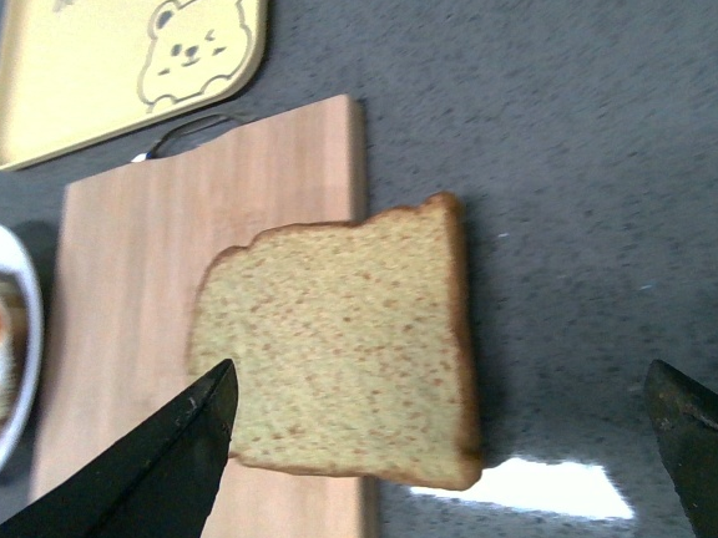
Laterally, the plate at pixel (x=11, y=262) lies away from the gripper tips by 27.3 centimetres left.
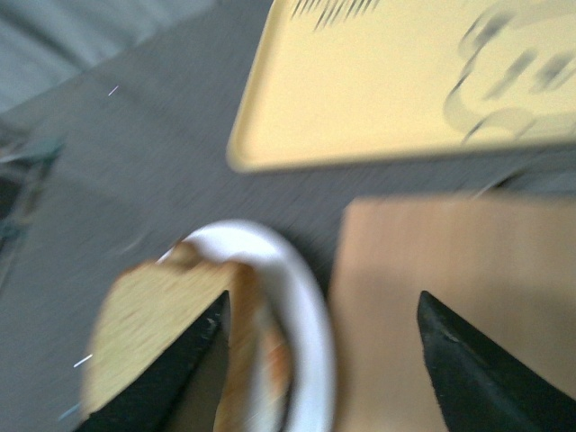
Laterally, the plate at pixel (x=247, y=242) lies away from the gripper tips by 3.7 centimetres left.
